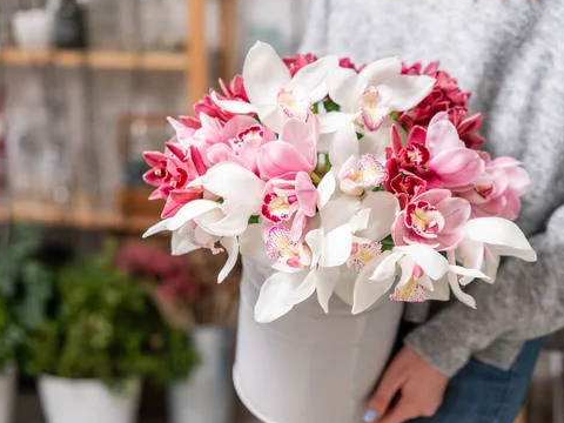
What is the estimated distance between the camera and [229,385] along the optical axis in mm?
2092

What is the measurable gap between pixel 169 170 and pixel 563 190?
0.47 m

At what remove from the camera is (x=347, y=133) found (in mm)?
700

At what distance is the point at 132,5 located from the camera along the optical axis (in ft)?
6.54

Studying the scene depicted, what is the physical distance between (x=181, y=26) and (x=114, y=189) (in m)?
0.54

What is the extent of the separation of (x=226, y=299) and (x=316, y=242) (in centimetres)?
142

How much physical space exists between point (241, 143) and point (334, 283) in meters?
0.16

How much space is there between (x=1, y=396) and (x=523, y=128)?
1.68 m

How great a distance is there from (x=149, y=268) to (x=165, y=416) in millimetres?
528

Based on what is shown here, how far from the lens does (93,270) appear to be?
6.74 ft

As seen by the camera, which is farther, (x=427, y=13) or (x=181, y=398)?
(x=181, y=398)

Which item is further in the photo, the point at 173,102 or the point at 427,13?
the point at 173,102

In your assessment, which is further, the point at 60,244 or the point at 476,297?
the point at 60,244

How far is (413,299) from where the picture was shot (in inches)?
26.5

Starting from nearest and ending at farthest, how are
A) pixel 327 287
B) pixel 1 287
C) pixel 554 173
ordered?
pixel 327 287, pixel 554 173, pixel 1 287

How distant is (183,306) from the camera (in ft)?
6.76

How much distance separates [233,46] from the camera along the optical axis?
2150mm

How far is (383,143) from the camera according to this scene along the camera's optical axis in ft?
2.40

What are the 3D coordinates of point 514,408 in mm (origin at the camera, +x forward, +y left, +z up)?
(945, -297, -252)

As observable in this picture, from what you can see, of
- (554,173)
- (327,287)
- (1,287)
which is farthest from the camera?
(1,287)

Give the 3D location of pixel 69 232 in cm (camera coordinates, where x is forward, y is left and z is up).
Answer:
(240, 69, -7)

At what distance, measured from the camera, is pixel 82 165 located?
7.07ft

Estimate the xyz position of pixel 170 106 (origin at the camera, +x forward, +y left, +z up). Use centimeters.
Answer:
(228, 34, 32)
